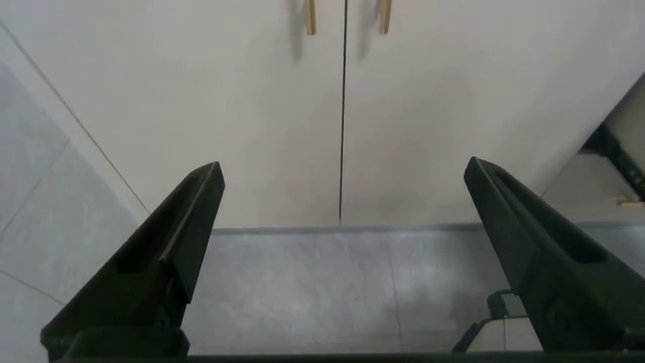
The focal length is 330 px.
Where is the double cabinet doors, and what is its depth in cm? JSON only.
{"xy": [455, 120], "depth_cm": 46.2}
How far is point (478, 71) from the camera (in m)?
0.40
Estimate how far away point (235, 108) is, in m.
0.45
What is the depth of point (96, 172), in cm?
58.0
